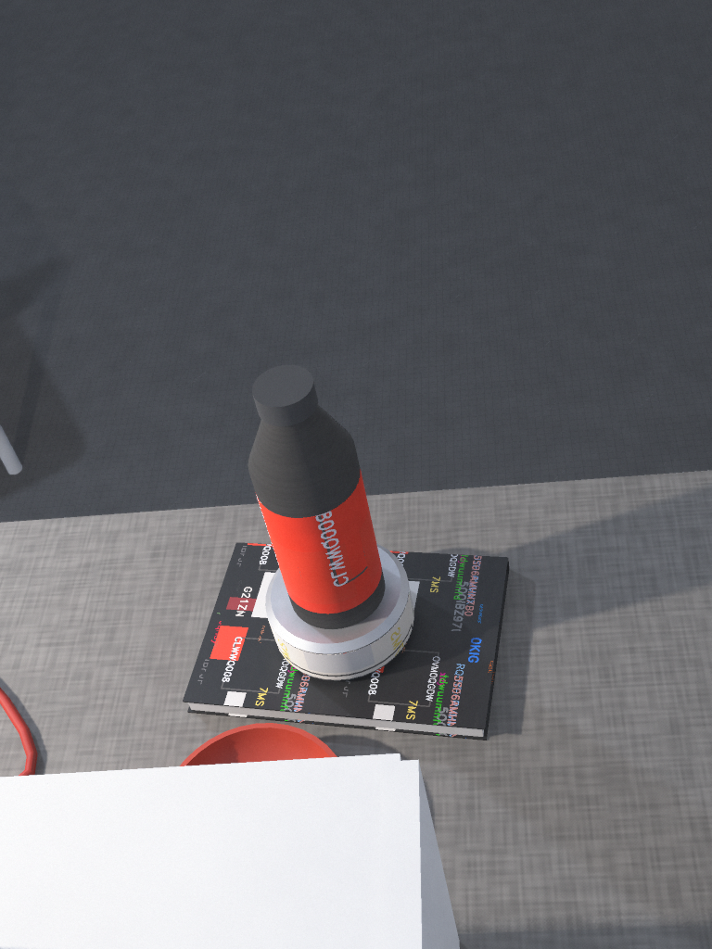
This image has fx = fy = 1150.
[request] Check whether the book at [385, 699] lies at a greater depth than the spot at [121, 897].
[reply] yes
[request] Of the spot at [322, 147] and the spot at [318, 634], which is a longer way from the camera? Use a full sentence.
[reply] Of the spot at [322, 147] and the spot at [318, 634], the more distant from the viewpoint is the spot at [322, 147].
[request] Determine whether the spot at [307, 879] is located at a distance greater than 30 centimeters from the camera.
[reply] yes
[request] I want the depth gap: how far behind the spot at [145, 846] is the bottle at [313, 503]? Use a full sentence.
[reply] The depth of the bottle at [313, 503] exceeds that of the spot at [145, 846] by 14.1 centimeters.
